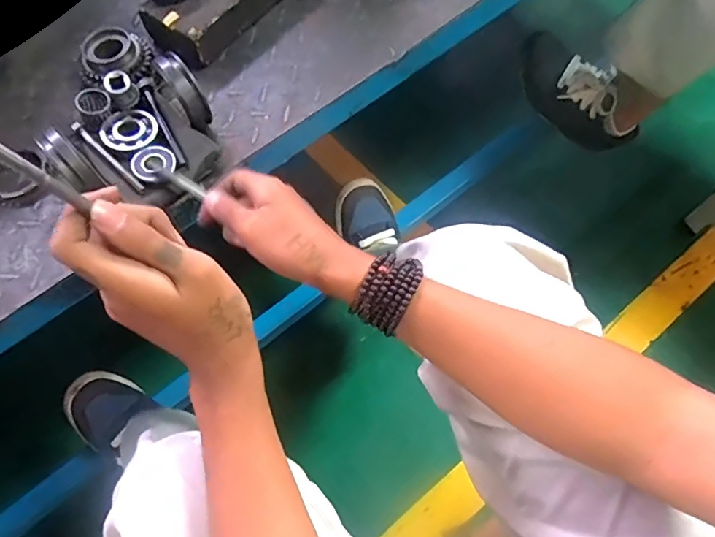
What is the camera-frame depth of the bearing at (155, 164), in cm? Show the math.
Edges: (129, 163), (177, 163)
Physical size parallel to the image plane ≈ 4.4 cm
Size in pixels = 177 - 129 = 48 px
Focal length ≈ 510 px
Depth = focal length · physical size / size in pixels = 510 · 4.4 / 48 = 46.8 cm
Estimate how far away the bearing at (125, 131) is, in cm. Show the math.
Edges: (99, 138), (159, 125)
Physical size parallel to the image plane ≈ 5.7 cm
Size in pixels = √((159 - 99)² + (138 - 125)²) = 61 px
Depth = focal length · physical size / size in pixels = 510 · 5.7 / 61 = 47.7 cm
